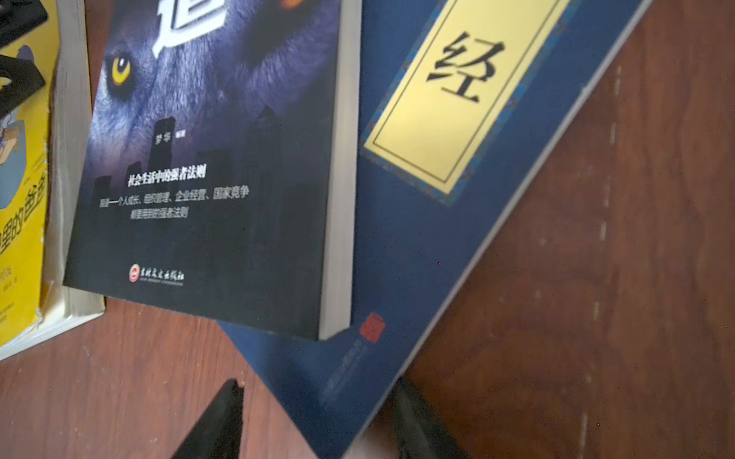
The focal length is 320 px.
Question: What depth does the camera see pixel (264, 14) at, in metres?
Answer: 0.109

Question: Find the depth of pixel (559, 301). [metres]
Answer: 0.089

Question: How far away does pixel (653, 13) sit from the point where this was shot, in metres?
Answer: 0.089

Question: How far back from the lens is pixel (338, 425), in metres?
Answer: 0.095

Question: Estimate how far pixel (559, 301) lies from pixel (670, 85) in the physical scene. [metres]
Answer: 0.055

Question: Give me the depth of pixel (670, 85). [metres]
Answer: 0.087

